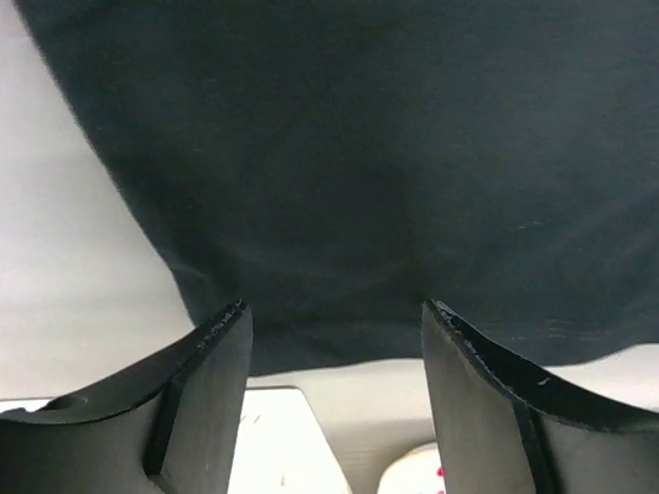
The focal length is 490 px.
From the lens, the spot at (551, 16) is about 9.0 cm away.
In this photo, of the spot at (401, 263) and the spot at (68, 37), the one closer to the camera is the spot at (68, 37).
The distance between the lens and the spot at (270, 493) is 18.3 cm.
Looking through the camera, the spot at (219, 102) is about 10.5 cm away.
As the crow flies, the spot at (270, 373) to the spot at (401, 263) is 7.4 cm.
